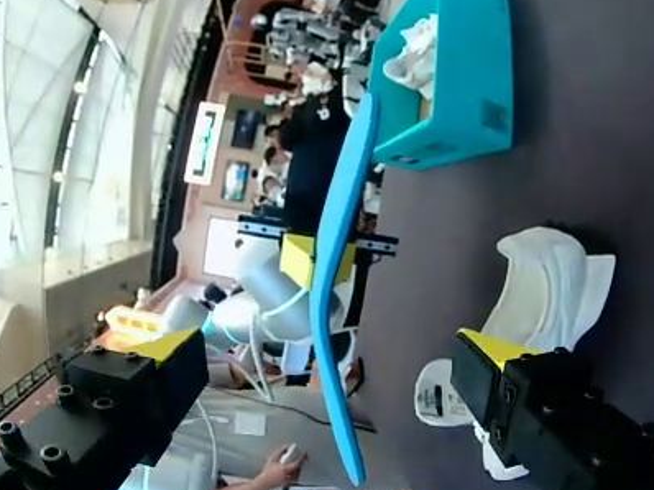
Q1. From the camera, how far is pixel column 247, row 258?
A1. 47.1cm

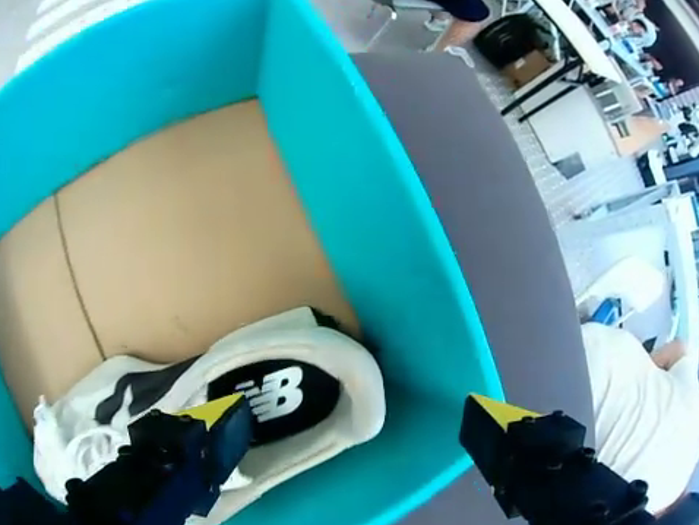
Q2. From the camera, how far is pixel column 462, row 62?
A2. 36.5cm

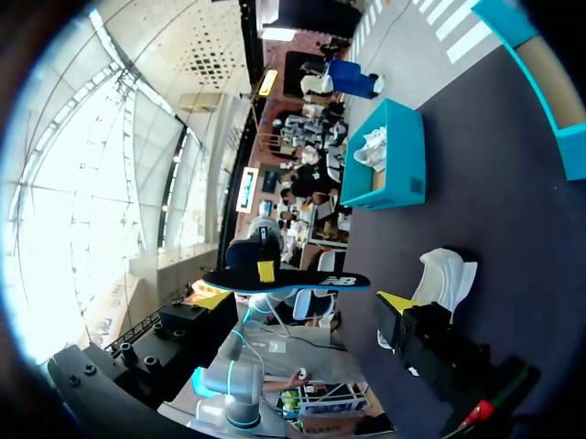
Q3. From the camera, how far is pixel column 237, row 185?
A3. 711.9cm

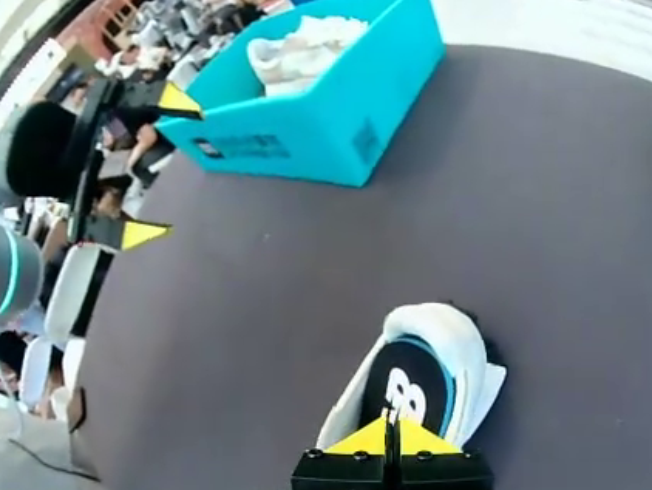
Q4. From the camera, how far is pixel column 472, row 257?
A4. 27.3cm

